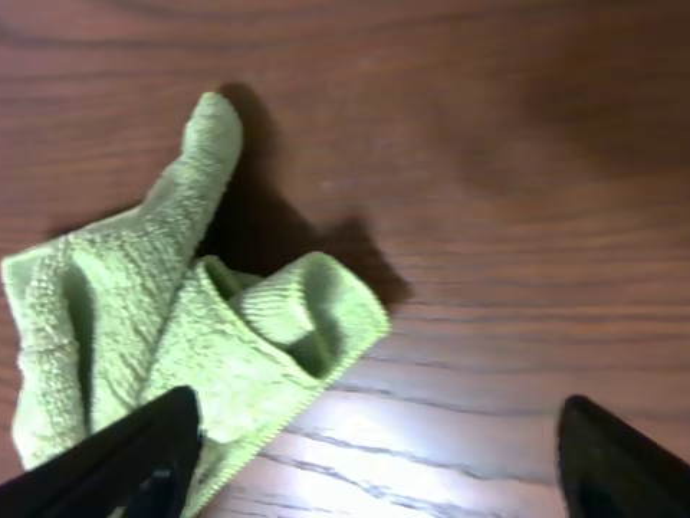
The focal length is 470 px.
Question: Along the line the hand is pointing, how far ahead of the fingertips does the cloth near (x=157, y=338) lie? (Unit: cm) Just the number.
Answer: 7.0

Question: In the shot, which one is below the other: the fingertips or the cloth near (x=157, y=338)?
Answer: the fingertips

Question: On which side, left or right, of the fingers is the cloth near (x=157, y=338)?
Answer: left

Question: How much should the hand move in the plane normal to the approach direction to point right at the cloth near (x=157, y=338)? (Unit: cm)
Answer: 8.1 left, 2.7 down

